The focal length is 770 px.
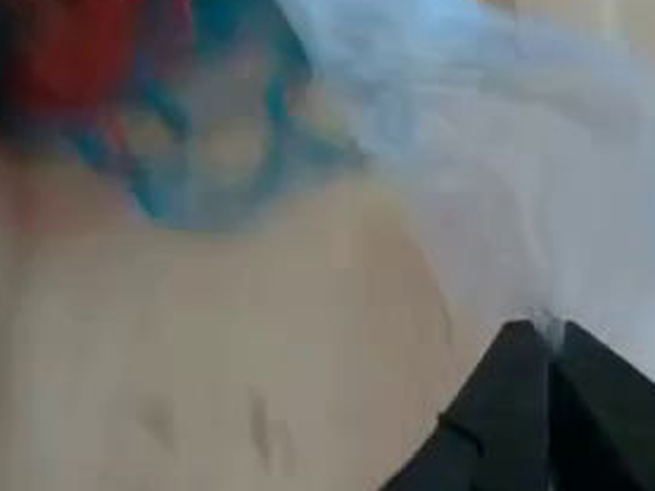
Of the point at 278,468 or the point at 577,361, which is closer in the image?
the point at 577,361

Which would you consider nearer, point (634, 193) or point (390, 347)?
point (390, 347)

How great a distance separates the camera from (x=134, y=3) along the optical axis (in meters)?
0.22

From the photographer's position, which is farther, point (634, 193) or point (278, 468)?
point (634, 193)

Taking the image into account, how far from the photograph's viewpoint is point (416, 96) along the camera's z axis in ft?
0.77

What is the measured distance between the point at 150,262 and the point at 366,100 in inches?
3.13

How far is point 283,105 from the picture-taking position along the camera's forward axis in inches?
8.96

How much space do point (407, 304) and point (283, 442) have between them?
0.05 m

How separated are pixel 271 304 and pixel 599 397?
0.13 m

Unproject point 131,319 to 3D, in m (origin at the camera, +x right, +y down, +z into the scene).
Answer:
(-0.044, 0.017, 0.190)

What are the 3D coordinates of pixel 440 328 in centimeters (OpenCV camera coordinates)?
(2.9, 2.1, 19.6)

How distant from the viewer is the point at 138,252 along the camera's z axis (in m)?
0.20

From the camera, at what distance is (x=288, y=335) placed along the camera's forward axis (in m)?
0.19

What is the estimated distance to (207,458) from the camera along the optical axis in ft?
0.57

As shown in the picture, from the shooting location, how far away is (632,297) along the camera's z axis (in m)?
0.21

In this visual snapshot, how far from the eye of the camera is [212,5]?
0.769 feet

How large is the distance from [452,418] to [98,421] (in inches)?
4.79

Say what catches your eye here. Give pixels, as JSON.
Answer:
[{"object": "clear plastic bag", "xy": [525, 169]}]
